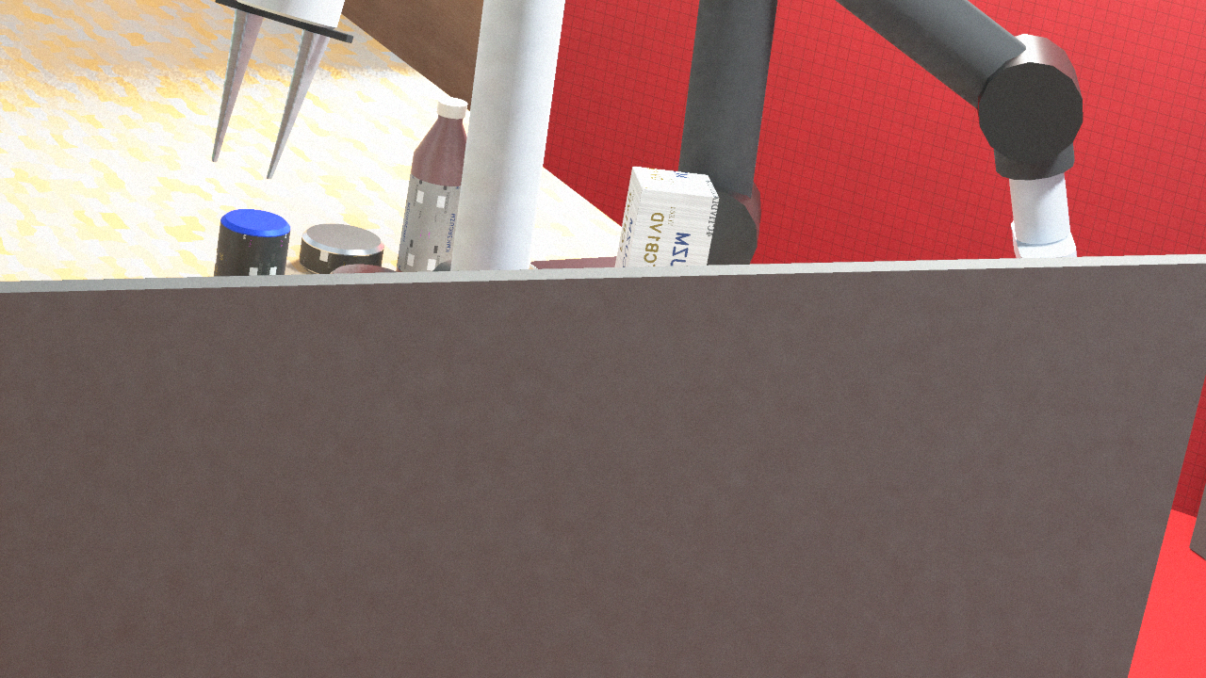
**Report the depth value at the can near (338, 248).**
294 centimeters

**Which object has the greater depth, the bottle near (434, 191) or the spot at (232, 60)?**
the bottle near (434, 191)

**What's the depth to the spot at (448, 547)?**
214 centimeters

